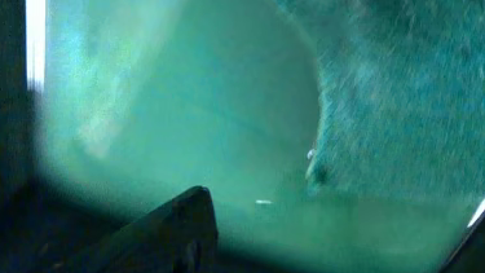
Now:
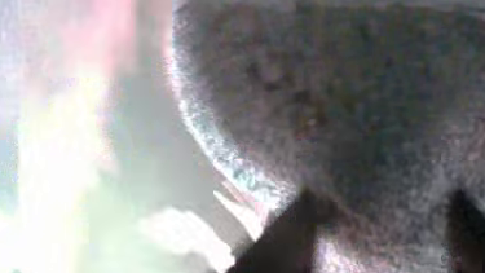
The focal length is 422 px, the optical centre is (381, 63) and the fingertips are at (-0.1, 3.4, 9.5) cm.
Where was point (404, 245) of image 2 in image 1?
[411, 37]
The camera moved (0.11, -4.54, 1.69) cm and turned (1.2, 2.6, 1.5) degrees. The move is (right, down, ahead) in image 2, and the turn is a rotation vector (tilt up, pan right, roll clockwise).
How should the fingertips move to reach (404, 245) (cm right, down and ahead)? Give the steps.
In image 1: (411, 37)
Lens distortion: small
Without the rotation = (411, 37) rotated by (-1.2, -2.6, -1.5) degrees = (391, 45)
Parallax in y = 45 − 245 = -200 px
Pixels from centre = 45 − 63 = -18 px
Depth = (focal length × move down − pixels from centre × move ahead) ÷ parallax = (422 × (-4.54) − (-18) × 1.69) ÷ (-200) = (-1915.88 − (-30.42)) ÷ (-200) = -1885.46 ÷ (-200) = 9.4 cm
Right of the camera = (x − centre x) × depth ÷ focal length = (404 − 381) × 9.4 ÷ 422 = 0.5 cm
Down from the camera = (y − centre y) × depth ÷ focal length = (245 − 63) × 9.4 ÷ 422 = 4.1 cm
Offset = (right, down, depth) − fingertips = (0.5, 4.1, 9.4) − (-0.1, 3.4, 9.5) = (0.6, 0.7, -0.1) cm
Would the fingertips close on that exact spot? yes
